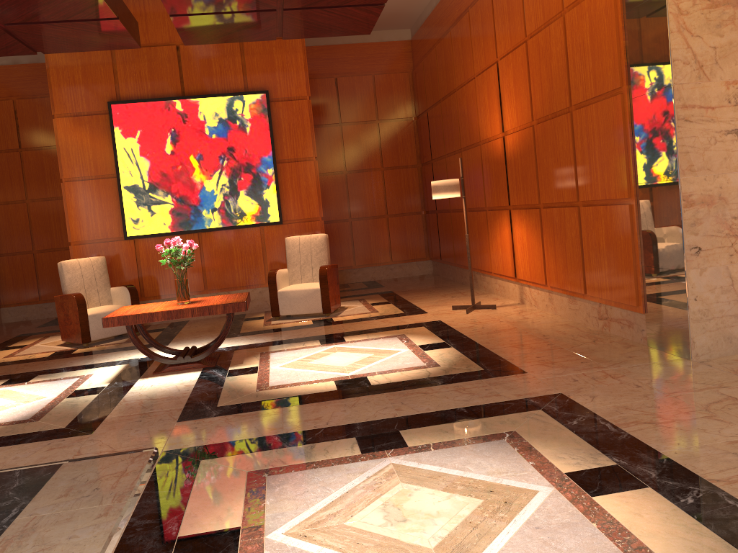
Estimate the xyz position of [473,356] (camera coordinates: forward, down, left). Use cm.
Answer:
(488, 81, -80)

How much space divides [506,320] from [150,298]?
15.2ft

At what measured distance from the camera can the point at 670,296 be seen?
14.2 feet

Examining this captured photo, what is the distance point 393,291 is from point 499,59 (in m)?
3.68

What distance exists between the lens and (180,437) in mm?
3665

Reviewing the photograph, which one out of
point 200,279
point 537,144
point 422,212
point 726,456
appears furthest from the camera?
point 422,212

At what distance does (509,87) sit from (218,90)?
3.77 metres

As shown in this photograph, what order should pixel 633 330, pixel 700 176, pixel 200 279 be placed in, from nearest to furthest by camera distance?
pixel 700 176 → pixel 633 330 → pixel 200 279

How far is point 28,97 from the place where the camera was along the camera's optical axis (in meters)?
9.95

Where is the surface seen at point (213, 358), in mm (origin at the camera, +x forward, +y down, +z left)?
(5728, 963, 1393)

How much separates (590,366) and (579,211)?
5.37 feet

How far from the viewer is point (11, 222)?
9969 millimetres

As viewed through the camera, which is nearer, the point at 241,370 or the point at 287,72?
the point at 241,370

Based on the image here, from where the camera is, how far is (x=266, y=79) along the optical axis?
327 inches

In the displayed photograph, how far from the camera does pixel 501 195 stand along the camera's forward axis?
283 inches

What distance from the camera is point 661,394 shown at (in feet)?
11.8

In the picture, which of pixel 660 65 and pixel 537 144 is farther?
pixel 537 144

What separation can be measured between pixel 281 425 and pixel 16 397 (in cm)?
263

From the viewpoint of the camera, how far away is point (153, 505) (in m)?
2.79

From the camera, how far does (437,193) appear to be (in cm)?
675

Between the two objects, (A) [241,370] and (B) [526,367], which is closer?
(B) [526,367]

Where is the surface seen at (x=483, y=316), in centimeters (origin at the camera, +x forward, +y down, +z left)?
(652, 67, -117)

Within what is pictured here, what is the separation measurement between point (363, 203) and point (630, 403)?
300 inches
